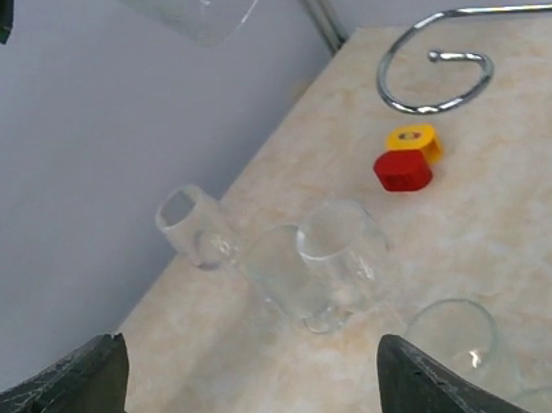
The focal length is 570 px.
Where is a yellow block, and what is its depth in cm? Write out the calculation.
Position in the image: (416, 136)
Endpoints: (392, 131), (441, 148)
Apparent size = √((441 − 392)² + (148 − 131)²) = 52 px
Actual size ≈ 6.3 cm
Depth = focal length × actual size ÷ apparent size = 570 × 6.3 ÷ 52 = 69.1 cm
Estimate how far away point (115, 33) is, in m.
0.77
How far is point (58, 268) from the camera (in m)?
0.81
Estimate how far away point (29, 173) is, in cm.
75.2
